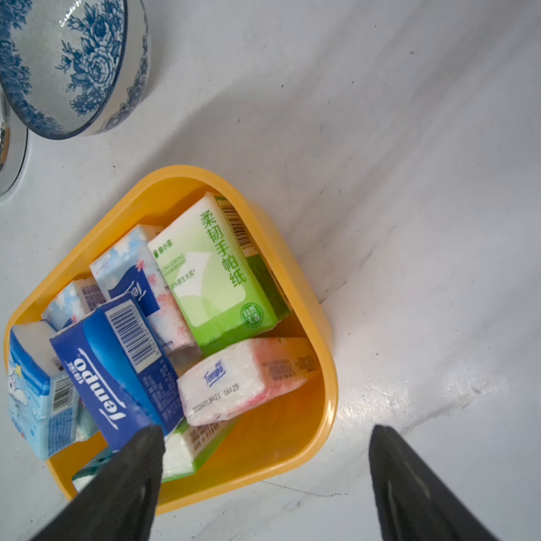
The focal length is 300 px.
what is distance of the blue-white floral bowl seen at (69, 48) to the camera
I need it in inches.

9.0 inches

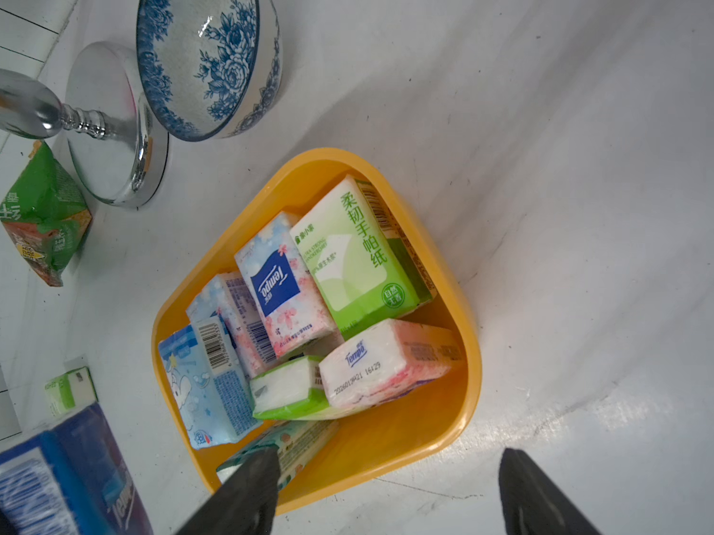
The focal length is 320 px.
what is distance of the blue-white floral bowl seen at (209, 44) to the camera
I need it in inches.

9.8 inches

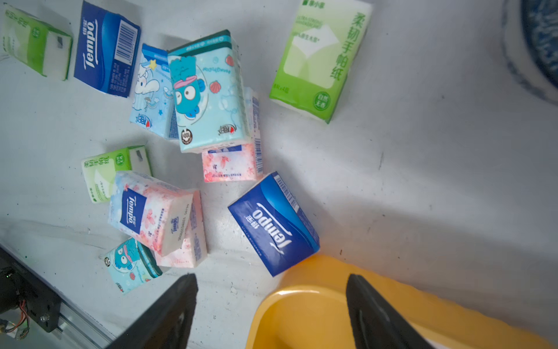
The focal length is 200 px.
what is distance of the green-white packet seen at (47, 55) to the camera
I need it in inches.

9.1 inches

